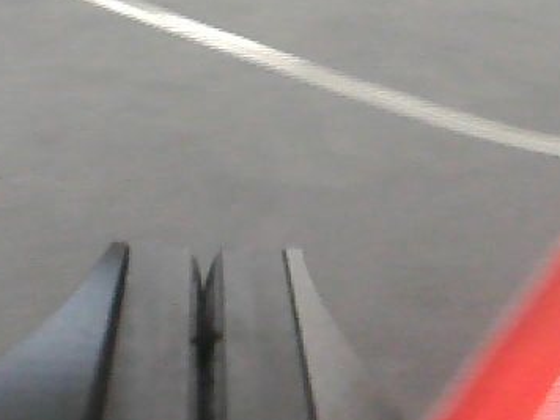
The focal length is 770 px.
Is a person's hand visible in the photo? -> No, none is visible.
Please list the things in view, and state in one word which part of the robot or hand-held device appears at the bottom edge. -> Gripper
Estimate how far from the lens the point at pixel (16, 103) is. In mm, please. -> That's 438 mm.
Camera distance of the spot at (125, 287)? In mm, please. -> I'd say 110 mm.
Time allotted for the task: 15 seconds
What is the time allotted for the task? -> The time allotted for the task is 15 seconds.
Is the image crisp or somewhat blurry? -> The image is somewhat blurry, with soft edges and limited fine detail.
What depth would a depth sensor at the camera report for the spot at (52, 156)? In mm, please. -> About 401 mm.
